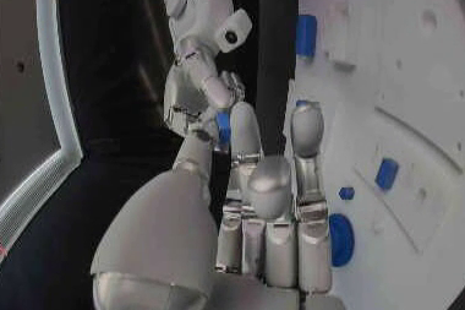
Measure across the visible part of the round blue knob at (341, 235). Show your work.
True size ≈ 5.8 cm
Edges: (340, 213), (344, 265)
Size in the image = √((344 - 340)² + (265 - 213)²) = 52 px
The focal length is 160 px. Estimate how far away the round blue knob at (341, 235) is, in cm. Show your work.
Depth = focal length · true size / size in the image = 160 · 5.8 / 52 = 17.8 cm
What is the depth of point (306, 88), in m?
0.27
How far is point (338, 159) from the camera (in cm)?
19.4
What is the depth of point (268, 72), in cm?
50.1
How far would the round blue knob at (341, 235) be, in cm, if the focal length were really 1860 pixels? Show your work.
Depth = focal length · true size / size in the image = 1860 · 5.8 / 52 = 207.5 cm
